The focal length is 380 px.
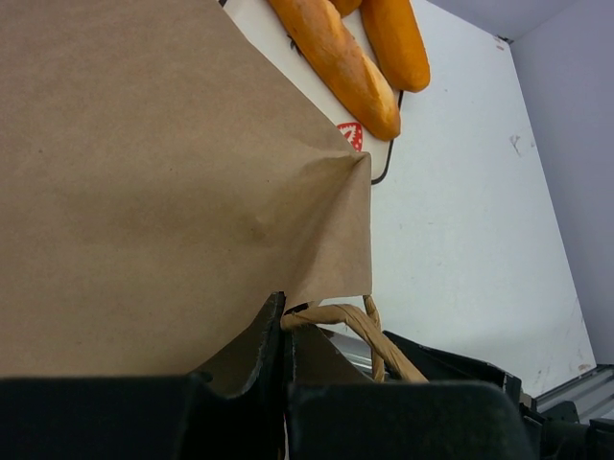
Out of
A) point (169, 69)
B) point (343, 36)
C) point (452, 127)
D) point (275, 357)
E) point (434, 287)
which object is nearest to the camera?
point (275, 357)

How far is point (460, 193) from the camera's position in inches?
23.17

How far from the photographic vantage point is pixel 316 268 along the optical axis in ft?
0.421

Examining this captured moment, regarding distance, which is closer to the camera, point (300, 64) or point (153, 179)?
point (153, 179)

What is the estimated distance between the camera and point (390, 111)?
1.537 ft

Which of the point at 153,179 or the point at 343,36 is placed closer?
the point at 153,179

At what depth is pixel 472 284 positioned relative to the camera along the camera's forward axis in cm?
54.8

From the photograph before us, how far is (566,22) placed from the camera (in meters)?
0.782

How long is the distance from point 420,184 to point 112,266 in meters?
0.420

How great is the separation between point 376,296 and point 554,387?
395mm

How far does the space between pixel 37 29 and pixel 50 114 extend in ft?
0.214

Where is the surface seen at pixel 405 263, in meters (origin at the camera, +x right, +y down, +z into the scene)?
(0.119, 0.039, 0.481)

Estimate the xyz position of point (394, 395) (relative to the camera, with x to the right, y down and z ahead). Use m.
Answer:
(0.007, 0.014, 0.033)

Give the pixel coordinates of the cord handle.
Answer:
[361,324]

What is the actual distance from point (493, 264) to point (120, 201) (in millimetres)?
543

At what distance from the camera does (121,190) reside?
9.71 inches

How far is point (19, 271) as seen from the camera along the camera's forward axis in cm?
22.7

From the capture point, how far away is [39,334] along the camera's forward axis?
224 millimetres
